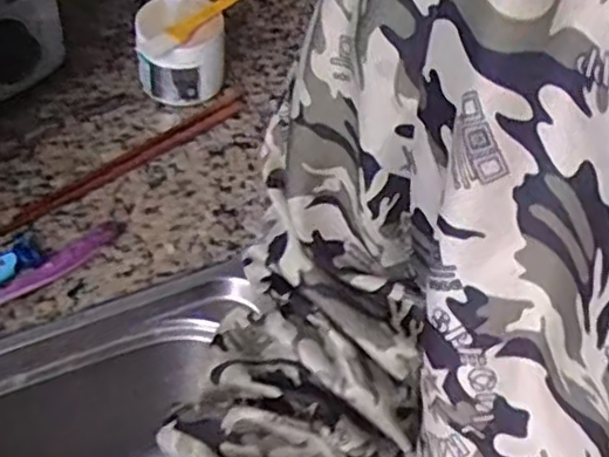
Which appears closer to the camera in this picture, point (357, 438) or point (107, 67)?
point (357, 438)

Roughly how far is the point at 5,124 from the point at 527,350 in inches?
21.16

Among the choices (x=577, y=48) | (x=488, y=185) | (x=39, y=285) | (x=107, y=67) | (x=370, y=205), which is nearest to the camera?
(x=577, y=48)

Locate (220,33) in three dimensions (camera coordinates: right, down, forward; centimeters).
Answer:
(-7.5, -17.5, 69.9)

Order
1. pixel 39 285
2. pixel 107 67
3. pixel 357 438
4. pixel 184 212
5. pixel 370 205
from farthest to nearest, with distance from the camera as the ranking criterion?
1. pixel 107 67
2. pixel 184 212
3. pixel 39 285
4. pixel 357 438
5. pixel 370 205

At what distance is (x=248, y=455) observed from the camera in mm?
367

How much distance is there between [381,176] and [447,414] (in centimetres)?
9.6

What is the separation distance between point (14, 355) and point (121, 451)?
15.9 cm

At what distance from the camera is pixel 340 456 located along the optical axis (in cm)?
37.5

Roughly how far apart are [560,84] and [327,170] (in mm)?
145

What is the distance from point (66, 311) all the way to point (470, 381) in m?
0.379

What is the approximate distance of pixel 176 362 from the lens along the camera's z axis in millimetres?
617

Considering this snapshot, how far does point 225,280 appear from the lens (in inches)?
23.31

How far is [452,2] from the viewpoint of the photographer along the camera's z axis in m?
0.238

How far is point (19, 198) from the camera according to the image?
0.640 m

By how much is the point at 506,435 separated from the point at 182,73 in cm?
49.4

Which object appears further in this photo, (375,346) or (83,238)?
(83,238)

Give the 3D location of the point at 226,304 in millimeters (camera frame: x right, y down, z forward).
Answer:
(-60, 57, 595)

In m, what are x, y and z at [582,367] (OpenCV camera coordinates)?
(0.082, 0.041, 0.232)

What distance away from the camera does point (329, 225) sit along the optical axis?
1.250ft

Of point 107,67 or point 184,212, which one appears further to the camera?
point 107,67

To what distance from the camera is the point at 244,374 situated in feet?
1.289

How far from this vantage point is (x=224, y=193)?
0.659m
